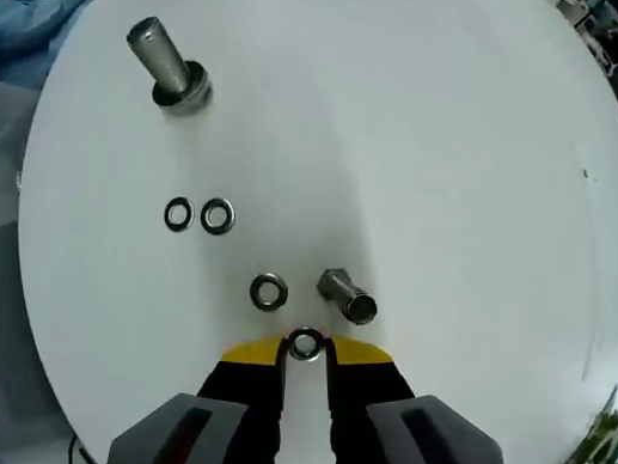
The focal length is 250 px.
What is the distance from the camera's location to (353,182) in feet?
0.425

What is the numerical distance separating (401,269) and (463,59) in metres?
0.179

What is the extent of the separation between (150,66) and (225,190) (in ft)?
0.268

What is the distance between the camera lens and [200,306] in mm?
122

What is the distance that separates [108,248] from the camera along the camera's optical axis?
12.3 centimetres

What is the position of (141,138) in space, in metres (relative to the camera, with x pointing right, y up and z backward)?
(-0.108, 0.061, -0.130)

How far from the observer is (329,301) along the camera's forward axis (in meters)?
0.124

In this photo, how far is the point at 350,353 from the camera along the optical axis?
0.092 meters

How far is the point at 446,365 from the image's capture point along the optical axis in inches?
4.79

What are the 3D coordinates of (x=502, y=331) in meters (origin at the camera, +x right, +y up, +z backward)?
(0.132, -0.068, -0.124)

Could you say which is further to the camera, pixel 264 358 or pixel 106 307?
pixel 106 307

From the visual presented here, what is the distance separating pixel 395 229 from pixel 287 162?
0.219ft

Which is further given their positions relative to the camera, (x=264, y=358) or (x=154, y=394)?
(x=154, y=394)

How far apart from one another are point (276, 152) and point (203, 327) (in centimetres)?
10.3

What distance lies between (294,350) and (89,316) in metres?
0.146

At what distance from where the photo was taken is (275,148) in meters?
0.130

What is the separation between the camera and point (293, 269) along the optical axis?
12.5 cm

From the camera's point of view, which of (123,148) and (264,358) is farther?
(123,148)

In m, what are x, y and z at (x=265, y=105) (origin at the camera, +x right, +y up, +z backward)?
(-0.024, 0.073, -0.133)

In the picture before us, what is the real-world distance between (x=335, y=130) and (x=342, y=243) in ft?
0.203

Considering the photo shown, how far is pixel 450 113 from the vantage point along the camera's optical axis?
0.135m
